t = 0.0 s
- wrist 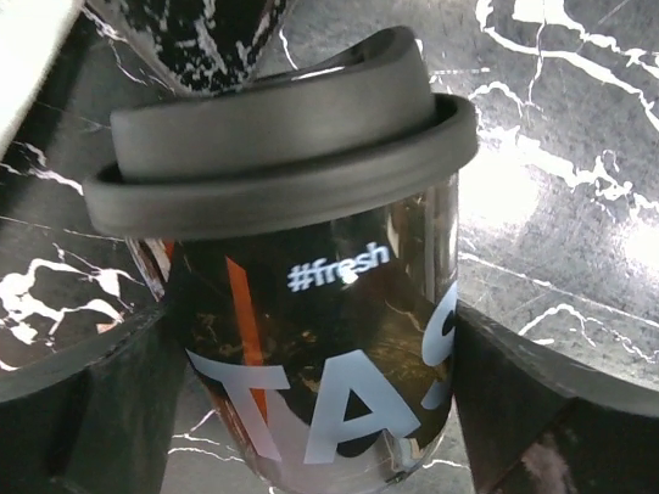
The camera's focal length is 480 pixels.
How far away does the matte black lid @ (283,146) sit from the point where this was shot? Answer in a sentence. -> From the viewpoint of this photo, the matte black lid @ (283,146) is 80 millimeters away.
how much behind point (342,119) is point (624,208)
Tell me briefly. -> Depth-wise, point (624,208) exceeds point (342,119) by 99 millimeters.
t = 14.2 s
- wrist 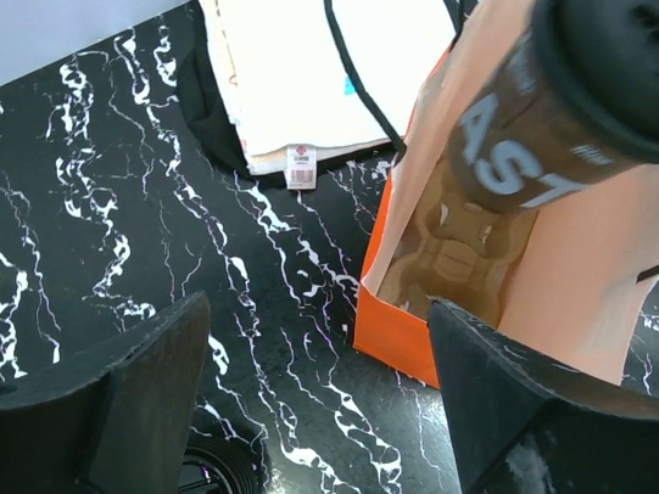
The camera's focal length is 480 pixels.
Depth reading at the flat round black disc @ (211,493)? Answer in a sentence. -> Looking through the camera, the flat round black disc @ (211,493) is about 359 millimeters away.
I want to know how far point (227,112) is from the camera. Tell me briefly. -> The camera sees point (227,112) at a depth of 502 millimeters.
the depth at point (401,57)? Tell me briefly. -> The distance between the lens and point (401,57) is 508 millimeters.
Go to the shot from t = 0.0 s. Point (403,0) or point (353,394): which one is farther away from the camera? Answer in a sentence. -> Of point (403,0) and point (353,394), the more distant from the viewpoint is point (403,0).
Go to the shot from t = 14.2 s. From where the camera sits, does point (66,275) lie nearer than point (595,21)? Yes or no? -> no
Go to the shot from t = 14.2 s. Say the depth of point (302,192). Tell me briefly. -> Along the camera's viewing axis, point (302,192) is 502 millimeters out.
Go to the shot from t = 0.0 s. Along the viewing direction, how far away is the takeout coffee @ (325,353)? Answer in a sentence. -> The camera sees the takeout coffee @ (325,353) at a depth of 101 millimeters.
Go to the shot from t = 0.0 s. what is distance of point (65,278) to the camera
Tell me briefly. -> The camera depth at point (65,278) is 158 millimeters.
